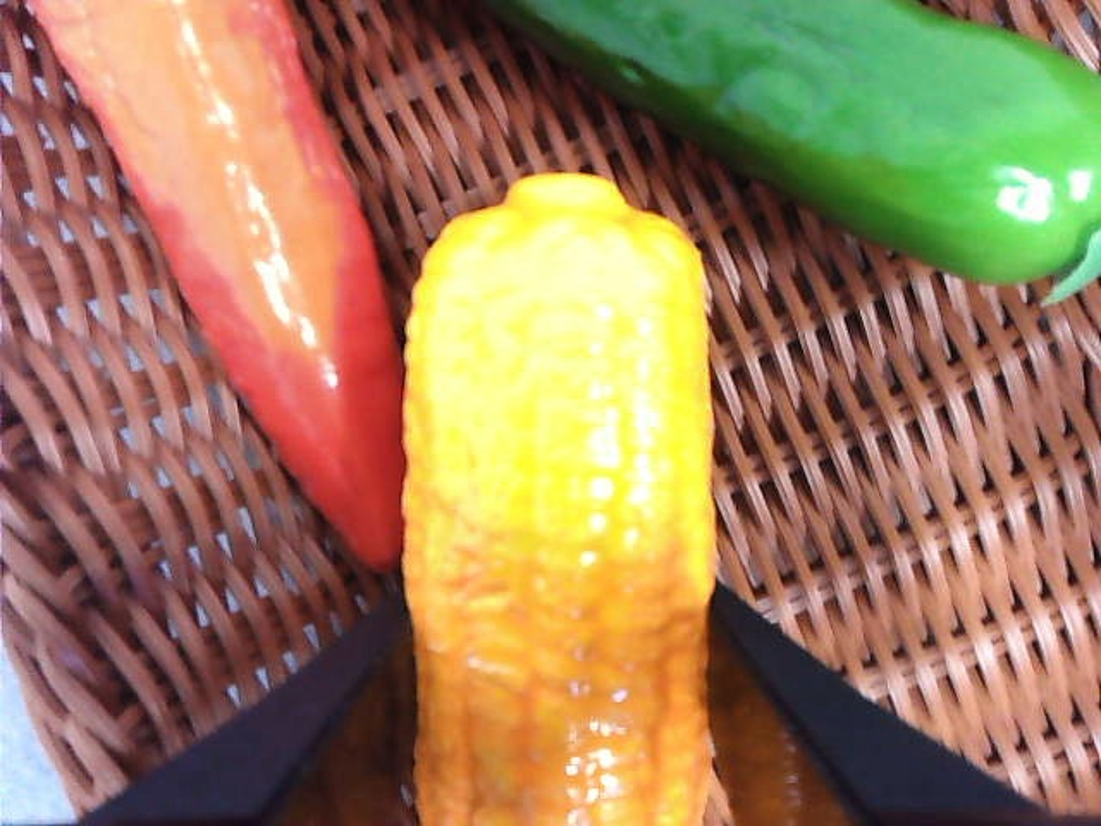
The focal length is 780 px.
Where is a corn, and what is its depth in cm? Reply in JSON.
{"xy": [559, 518], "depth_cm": 9.2}
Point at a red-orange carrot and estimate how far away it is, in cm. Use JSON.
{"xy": [260, 258], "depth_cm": 12.1}
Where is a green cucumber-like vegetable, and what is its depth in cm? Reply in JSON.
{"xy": [826, 121], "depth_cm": 11.0}
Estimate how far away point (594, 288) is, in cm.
9.4
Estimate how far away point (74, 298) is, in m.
0.123
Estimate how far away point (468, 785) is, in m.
0.095
